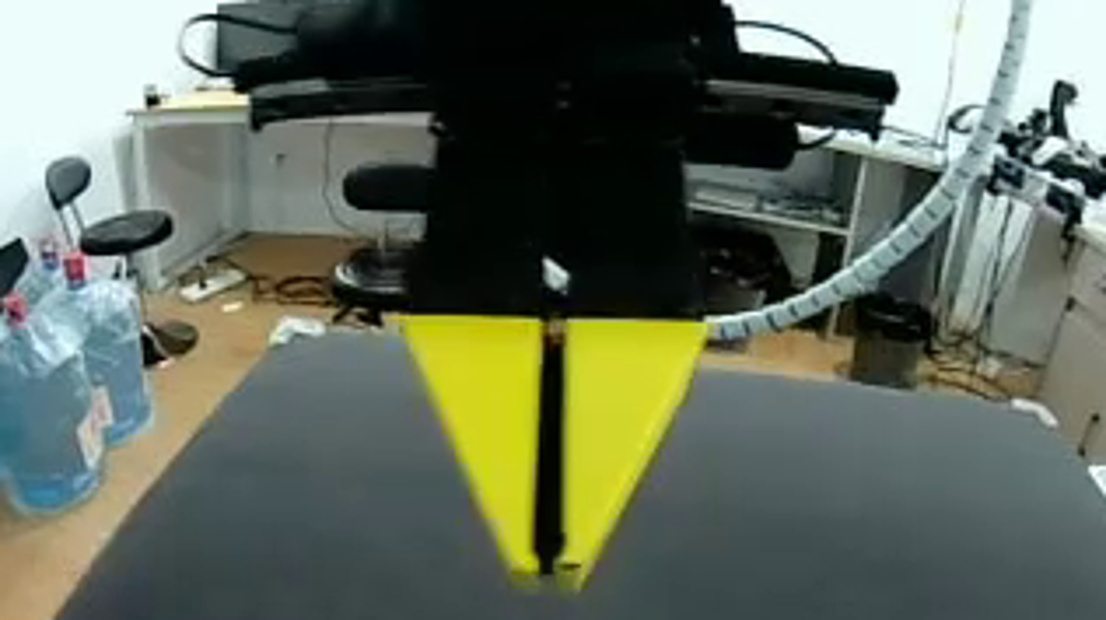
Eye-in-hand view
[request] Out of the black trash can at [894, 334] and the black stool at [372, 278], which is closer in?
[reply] The black stool is nearer the lens.
